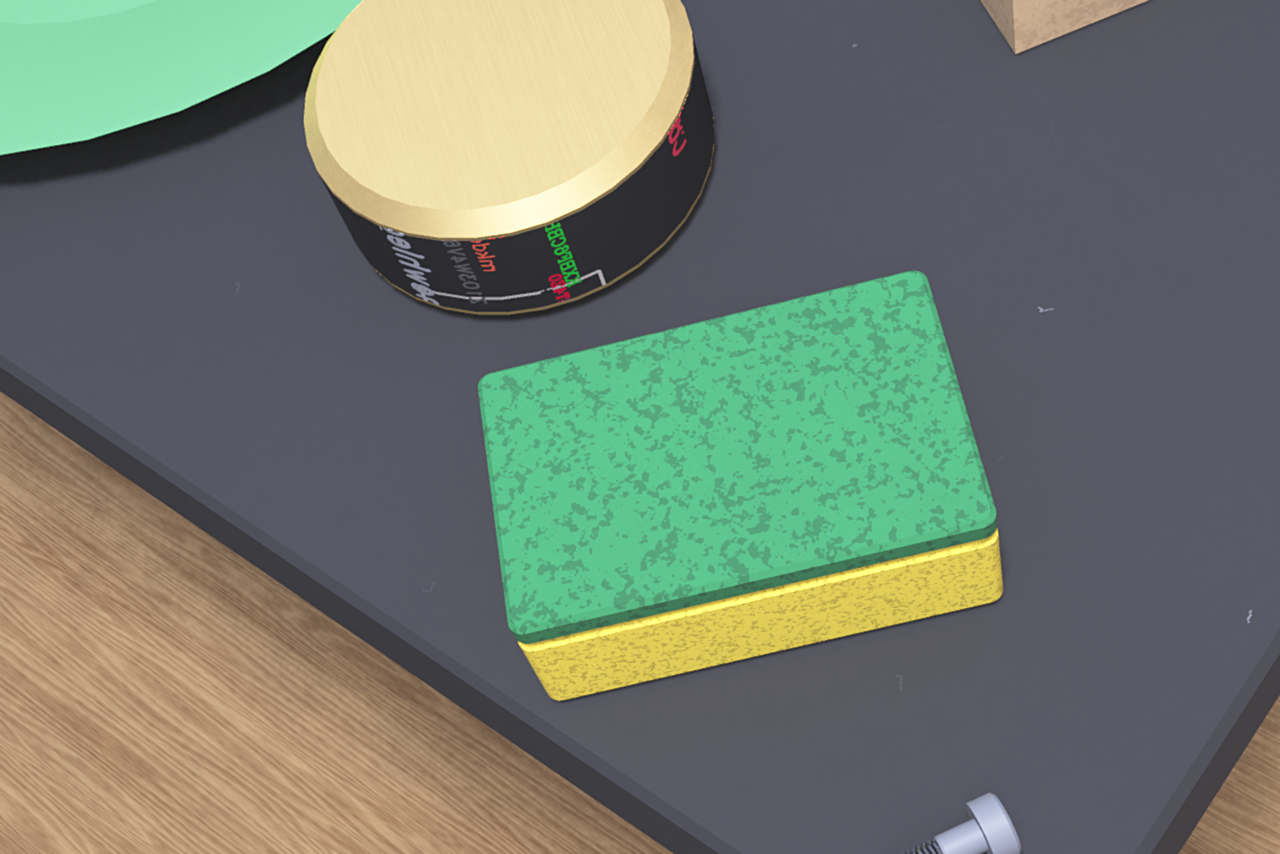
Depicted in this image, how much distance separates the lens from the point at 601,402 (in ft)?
1.18

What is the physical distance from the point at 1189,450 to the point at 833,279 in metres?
0.08

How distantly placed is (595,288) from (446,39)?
6.2 centimetres

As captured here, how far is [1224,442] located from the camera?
0.37 metres

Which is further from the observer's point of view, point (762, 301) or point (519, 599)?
point (762, 301)

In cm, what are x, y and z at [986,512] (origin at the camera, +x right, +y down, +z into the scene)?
(5.9, 1.5, 33.3)

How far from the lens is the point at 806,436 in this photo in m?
0.35

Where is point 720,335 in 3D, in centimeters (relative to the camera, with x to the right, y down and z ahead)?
(1.5, -1.7, 36.3)

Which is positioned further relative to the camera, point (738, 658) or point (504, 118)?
point (504, 118)

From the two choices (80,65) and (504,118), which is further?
(80,65)

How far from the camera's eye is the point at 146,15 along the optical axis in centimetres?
47.9

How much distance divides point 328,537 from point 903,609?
4.70 inches

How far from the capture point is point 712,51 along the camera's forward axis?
44.4cm

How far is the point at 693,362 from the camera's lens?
361 mm

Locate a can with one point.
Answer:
(510, 143)

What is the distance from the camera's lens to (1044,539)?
0.36 m

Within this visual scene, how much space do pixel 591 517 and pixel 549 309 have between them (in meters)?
0.08

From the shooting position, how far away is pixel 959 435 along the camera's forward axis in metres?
0.34
